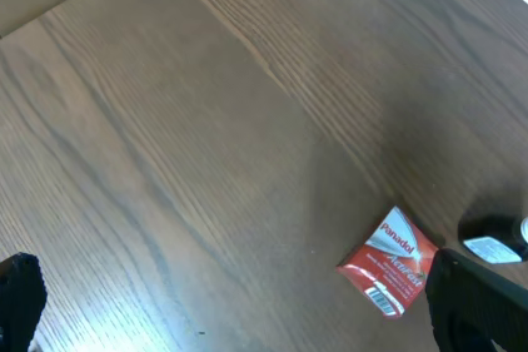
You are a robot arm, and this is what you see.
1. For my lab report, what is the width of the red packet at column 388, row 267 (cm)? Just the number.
8.4
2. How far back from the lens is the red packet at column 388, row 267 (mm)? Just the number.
397
